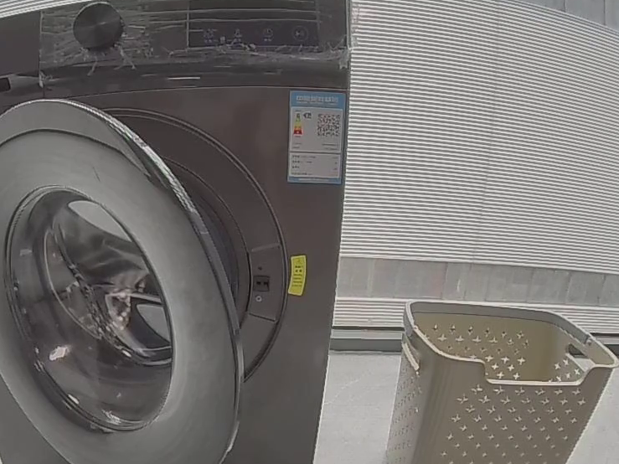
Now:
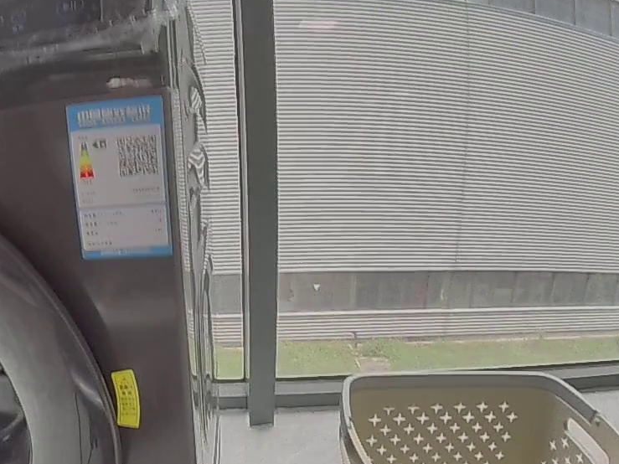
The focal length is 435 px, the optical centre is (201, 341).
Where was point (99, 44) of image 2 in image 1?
[316, 59]
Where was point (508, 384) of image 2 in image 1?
[525, 317]
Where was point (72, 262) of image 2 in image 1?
[279, 184]
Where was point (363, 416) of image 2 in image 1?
[422, 324]
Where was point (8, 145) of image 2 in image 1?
[250, 108]
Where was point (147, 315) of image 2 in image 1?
[320, 220]
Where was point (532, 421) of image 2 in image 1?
[541, 348]
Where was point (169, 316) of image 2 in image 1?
[333, 221]
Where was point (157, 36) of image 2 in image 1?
[347, 60]
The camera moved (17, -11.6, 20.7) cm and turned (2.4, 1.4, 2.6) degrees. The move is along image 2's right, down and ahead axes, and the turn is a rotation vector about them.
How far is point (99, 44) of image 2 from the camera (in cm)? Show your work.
In image 1: (316, 59)
Lens distortion: too large to triangulate
Depth ≈ 24.2 cm
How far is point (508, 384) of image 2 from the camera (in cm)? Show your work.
In image 1: (525, 317)
Lens distortion: too large to triangulate
Depth ≈ 60.8 cm
